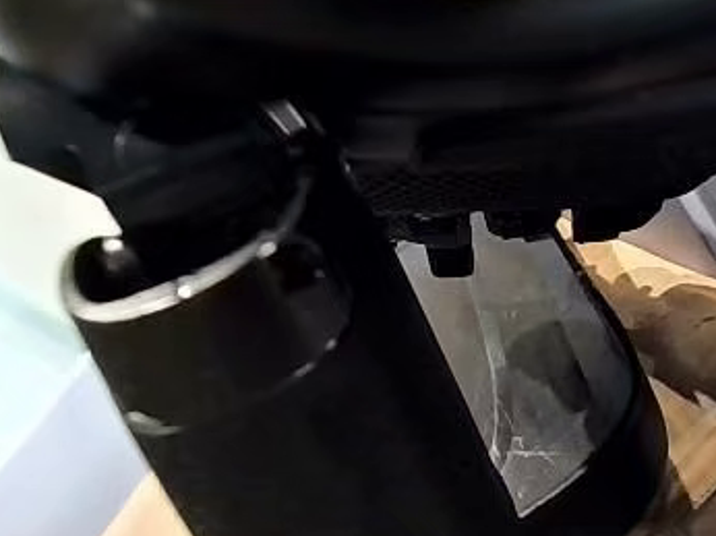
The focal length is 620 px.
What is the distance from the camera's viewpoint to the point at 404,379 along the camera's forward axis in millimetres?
63

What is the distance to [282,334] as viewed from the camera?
5.9 centimetres

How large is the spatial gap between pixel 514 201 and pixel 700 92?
2.3 cm

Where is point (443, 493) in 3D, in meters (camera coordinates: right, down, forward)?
(0.009, 0.024, 0.065)

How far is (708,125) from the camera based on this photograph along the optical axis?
0.198 ft

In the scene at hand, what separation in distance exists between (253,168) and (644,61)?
35 millimetres

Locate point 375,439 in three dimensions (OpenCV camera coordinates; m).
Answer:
(0.002, 0.017, 0.062)

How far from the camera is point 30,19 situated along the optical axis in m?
0.057

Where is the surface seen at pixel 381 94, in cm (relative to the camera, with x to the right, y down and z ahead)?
(0.2, -1.5, 5.8)

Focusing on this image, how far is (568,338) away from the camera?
5.27 inches

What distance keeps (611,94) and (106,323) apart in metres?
0.050

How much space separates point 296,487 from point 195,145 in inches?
1.30

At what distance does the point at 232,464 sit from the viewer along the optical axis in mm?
62

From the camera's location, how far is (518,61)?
55 millimetres

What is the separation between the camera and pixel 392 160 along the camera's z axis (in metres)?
0.067

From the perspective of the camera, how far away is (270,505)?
63 mm

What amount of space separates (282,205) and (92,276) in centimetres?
1.9
